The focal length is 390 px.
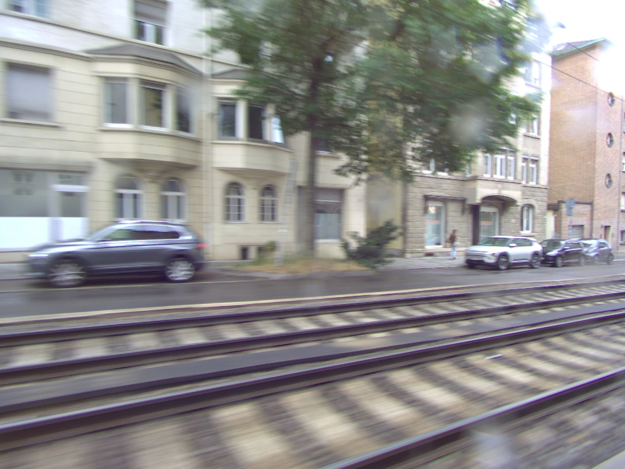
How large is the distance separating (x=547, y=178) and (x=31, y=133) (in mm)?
37915

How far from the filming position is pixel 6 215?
41.0ft

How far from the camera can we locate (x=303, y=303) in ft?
26.1

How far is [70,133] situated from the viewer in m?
13.2

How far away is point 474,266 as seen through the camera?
18497mm

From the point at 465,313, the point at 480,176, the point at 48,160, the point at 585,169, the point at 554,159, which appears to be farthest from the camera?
the point at 554,159

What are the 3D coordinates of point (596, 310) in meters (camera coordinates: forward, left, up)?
(8.22, -5.98, -1.54)

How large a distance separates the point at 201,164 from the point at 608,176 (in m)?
35.3

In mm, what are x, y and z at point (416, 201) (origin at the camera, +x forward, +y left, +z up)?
(21950, -5889, 1772)

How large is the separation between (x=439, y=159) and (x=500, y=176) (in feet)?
41.4

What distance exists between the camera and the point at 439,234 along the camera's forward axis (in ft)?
76.8

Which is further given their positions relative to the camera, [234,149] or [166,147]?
[234,149]

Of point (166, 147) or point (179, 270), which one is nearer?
point (179, 270)

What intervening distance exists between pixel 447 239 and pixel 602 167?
21.6 meters

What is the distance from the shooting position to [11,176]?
16.1m

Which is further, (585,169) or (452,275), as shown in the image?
(585,169)

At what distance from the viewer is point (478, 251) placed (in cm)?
1835

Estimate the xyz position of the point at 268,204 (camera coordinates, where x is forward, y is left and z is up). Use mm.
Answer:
(17497, 1995, 1314)

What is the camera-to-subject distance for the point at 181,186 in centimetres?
1545

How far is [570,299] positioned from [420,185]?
521 inches

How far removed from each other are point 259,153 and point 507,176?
56.1ft

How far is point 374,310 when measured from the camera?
26.1ft

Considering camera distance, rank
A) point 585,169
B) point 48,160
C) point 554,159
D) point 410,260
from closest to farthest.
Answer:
point 48,160
point 410,260
point 585,169
point 554,159
